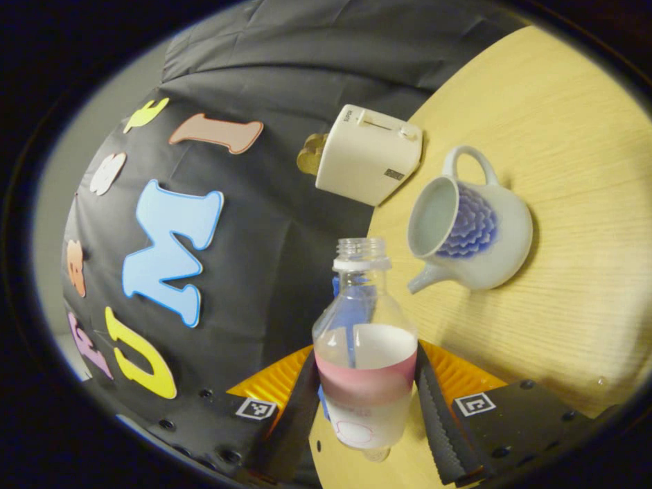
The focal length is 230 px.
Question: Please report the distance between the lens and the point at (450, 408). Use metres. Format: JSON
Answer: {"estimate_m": 0.054}

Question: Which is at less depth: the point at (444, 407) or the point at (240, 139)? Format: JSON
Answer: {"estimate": "point at (444, 407)"}

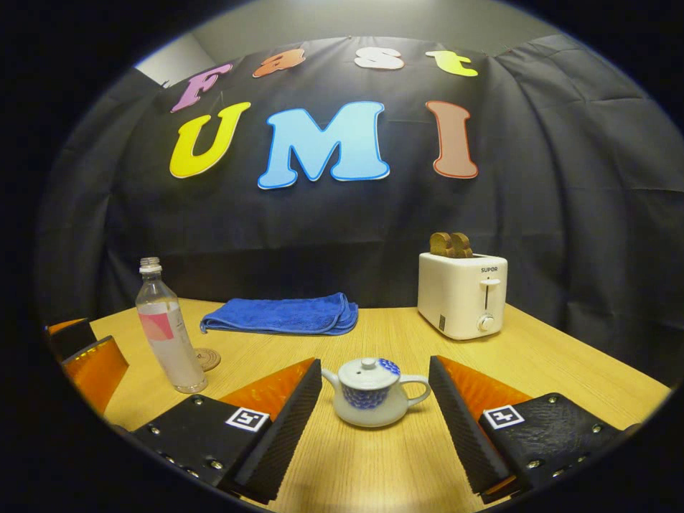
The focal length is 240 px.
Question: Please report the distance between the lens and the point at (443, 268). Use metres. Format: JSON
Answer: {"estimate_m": 0.371}

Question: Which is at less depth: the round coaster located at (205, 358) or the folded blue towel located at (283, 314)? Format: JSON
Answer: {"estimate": "round coaster"}

